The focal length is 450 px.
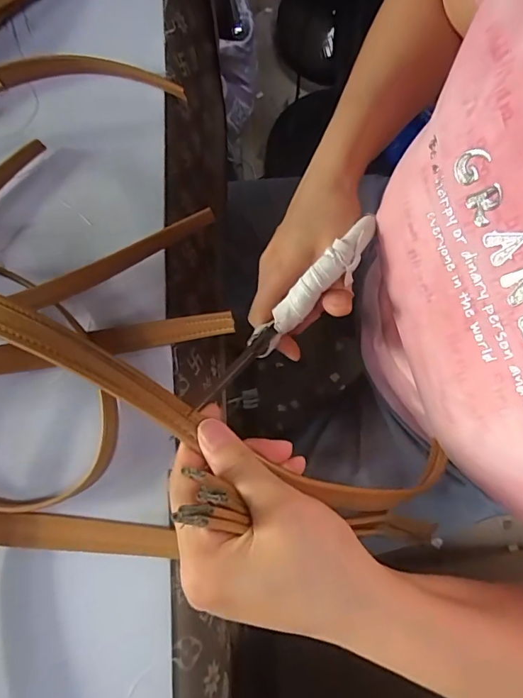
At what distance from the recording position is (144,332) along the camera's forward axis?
14.55 inches

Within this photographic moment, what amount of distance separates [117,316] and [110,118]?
0.18 m

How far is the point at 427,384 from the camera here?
0.26 metres

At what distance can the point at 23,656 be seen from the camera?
0.36 metres

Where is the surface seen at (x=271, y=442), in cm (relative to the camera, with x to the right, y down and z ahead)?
(0.6, 4.9, 24.9)

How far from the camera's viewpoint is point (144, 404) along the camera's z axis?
0.779ft

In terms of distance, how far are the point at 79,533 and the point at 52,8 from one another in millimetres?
464

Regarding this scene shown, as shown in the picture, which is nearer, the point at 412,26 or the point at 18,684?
the point at 412,26

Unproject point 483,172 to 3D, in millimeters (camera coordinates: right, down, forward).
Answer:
(108, -86, 208)

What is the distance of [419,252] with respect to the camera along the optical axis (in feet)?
0.83

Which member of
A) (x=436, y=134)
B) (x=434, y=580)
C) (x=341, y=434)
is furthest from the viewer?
(x=341, y=434)

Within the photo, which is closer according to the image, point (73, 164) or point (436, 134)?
point (436, 134)

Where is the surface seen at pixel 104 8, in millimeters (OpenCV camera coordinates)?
(-154, -337, 430)

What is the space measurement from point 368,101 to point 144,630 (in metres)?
0.42

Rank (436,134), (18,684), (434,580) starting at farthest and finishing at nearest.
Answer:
1. (18,684)
2. (434,580)
3. (436,134)

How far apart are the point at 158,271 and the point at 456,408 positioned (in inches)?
9.60

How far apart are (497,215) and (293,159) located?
1.03 meters

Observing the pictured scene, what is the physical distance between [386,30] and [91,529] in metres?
0.44

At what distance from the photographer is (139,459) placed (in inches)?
14.11

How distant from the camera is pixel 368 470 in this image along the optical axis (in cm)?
47.9

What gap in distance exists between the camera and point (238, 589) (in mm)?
201

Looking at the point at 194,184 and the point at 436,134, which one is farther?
the point at 194,184

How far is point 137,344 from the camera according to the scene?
372mm
